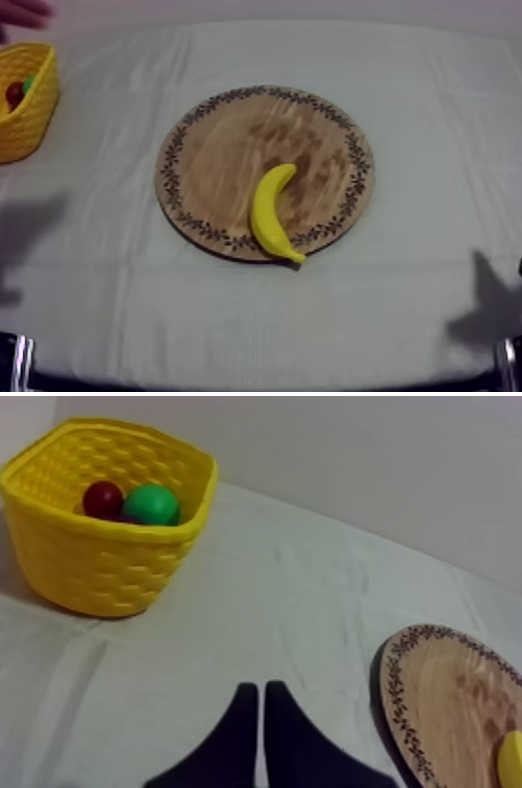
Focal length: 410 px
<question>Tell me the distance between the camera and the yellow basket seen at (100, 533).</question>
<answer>0.274 m</answer>
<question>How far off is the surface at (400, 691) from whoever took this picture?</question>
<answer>0.386 m</answer>
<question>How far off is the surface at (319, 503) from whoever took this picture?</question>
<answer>0.668 m</answer>
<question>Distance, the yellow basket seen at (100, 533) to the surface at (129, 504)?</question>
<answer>0.146 m</answer>
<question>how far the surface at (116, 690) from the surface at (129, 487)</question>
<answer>0.258 m</answer>
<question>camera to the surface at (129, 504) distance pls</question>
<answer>0.408 m</answer>
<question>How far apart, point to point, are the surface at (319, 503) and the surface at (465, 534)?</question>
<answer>0.286 m</answer>
